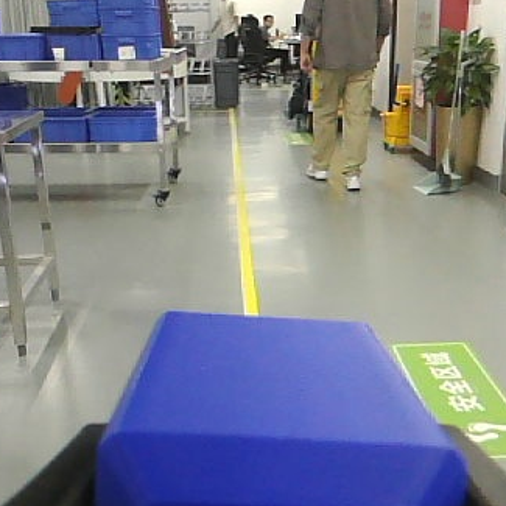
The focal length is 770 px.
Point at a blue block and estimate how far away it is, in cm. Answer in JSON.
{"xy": [273, 453], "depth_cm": 9.2}
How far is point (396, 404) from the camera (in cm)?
10.5
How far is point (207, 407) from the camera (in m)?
0.10
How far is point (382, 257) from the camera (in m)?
3.70
